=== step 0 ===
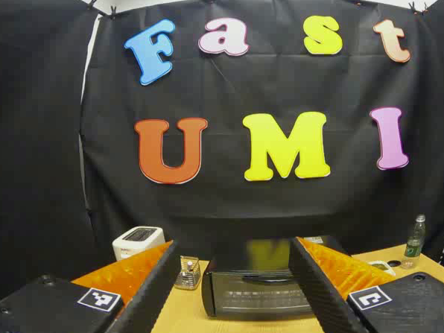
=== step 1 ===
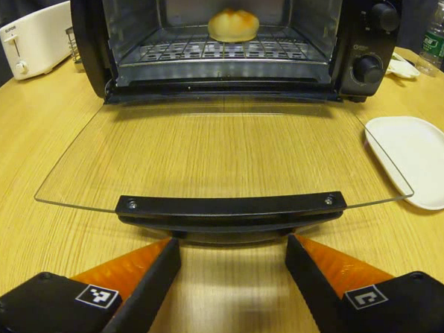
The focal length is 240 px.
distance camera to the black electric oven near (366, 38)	16.4 centimetres.
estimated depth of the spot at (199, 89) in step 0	89.1 centimetres.
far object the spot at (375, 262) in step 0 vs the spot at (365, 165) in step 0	The spot at (365, 165) in step 0.
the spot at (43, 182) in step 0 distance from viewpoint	70.6 centimetres.
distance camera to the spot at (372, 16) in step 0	75.9 centimetres.
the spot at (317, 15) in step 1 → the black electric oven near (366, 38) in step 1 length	8.3 centimetres.
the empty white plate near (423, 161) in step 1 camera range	17.3 centimetres.
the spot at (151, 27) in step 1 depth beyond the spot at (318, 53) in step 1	6.9 centimetres.
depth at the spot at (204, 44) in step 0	87.2 centimetres.
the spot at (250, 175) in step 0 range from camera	86.0 centimetres.
